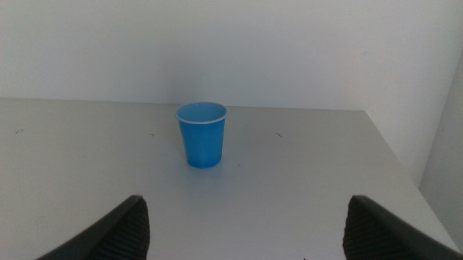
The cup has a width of 0.055 m.
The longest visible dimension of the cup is 0.092 m.
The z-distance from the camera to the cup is 0.414 m.
